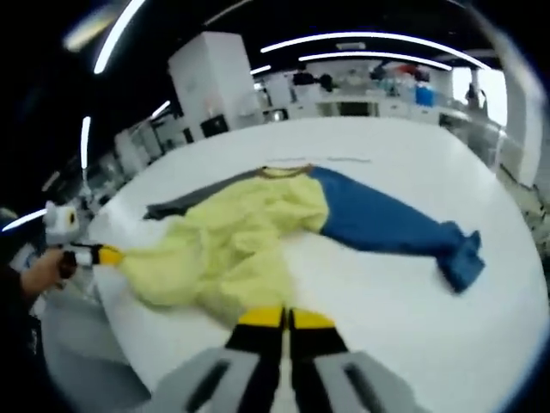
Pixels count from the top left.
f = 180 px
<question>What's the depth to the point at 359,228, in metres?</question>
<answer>The depth is 0.233 m.</answer>
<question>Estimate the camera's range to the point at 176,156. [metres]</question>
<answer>1.119 m from the camera.</answer>
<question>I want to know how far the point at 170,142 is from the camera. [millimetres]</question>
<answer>The camera is 4759 mm from the point at 170,142.</answer>
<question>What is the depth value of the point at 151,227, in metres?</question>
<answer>About 0.395 m.</answer>
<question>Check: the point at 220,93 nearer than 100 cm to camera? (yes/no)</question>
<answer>no</answer>
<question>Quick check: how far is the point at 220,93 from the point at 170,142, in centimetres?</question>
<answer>It comes to 392.0 cm.</answer>
